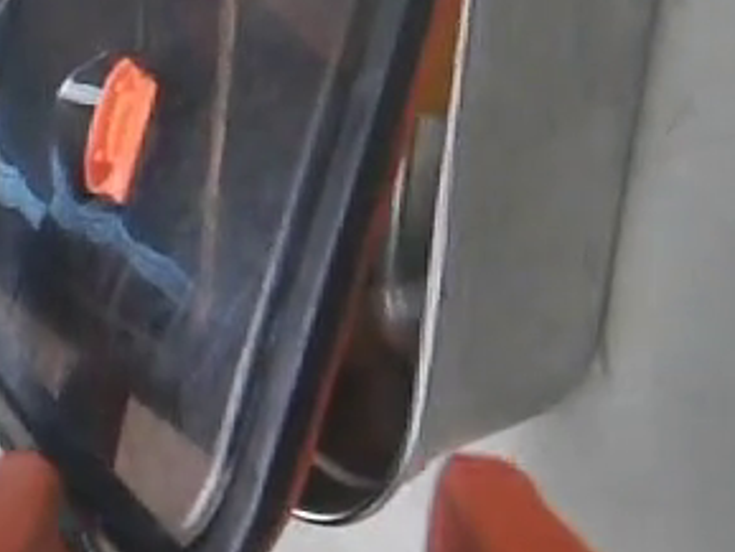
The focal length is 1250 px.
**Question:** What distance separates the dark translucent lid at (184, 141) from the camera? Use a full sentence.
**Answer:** Looking through the camera, the dark translucent lid at (184, 141) is about 9.1 in away.

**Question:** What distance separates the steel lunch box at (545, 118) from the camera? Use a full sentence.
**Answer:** Looking through the camera, the steel lunch box at (545, 118) is about 9.3 in away.

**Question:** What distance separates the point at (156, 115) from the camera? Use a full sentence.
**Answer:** Looking through the camera, the point at (156, 115) is about 9.4 in away.

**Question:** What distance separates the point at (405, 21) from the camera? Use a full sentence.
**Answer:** Looking through the camera, the point at (405, 21) is about 7.4 in away.

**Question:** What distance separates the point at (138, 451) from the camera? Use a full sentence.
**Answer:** Looking through the camera, the point at (138, 451) is about 9.1 in away.

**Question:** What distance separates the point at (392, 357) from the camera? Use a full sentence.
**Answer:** Looking through the camera, the point at (392, 357) is about 9.5 in away.

